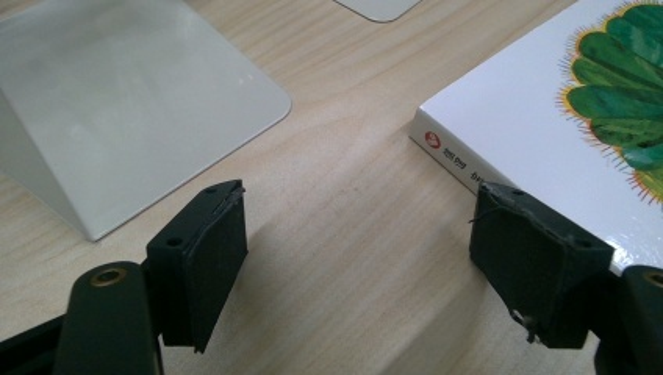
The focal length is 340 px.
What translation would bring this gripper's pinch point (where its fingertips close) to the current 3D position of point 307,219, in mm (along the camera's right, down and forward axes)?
(-17, 3, -4)

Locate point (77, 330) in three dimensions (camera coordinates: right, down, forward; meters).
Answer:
(-0.039, 0.022, 0.052)

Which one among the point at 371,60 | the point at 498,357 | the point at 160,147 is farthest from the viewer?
the point at 371,60

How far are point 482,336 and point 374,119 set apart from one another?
0.081 metres

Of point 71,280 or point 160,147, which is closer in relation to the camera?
point 71,280

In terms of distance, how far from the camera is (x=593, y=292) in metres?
0.060

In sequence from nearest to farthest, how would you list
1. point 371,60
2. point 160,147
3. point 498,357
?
point 498,357 → point 160,147 → point 371,60

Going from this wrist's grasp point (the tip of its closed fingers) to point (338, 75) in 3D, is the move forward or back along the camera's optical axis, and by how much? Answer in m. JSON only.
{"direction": "forward", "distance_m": 0.028}

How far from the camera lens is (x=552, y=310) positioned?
0.205 ft

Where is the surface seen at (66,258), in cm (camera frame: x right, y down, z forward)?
(-8.2, 2.2, 10.4)

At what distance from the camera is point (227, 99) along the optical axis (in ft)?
0.442

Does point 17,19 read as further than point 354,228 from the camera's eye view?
Yes

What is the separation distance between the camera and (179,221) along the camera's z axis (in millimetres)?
72

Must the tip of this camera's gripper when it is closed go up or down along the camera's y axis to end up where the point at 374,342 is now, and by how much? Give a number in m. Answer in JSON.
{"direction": "down", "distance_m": 0.035}

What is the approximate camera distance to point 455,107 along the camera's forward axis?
0.369 ft

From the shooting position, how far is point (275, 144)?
124mm

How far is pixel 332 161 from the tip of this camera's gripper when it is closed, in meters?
0.020

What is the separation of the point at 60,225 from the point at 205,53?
0.287 ft

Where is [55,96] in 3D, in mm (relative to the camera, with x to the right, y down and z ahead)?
(-111, -37, 136)

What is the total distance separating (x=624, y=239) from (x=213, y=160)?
0.126m

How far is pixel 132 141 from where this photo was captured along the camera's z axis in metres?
0.125

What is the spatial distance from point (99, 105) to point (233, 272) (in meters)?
0.097

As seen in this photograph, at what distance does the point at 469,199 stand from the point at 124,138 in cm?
12.6

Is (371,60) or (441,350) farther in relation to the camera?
(371,60)

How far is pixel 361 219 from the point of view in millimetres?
110

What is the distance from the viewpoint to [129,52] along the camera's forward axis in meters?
0.148

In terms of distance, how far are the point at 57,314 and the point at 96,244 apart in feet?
0.070
